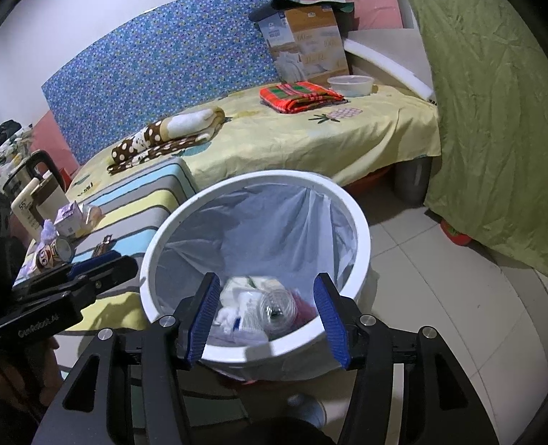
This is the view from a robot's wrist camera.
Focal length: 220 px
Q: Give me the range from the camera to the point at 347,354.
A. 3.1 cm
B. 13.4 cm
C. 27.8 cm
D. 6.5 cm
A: D.
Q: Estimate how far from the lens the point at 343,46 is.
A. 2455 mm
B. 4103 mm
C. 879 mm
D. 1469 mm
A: C.
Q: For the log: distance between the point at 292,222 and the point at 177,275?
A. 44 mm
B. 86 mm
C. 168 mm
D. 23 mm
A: C.
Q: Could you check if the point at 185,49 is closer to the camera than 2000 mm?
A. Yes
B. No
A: A.
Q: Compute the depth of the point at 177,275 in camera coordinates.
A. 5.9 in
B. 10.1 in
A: B.
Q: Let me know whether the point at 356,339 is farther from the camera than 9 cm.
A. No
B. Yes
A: A.
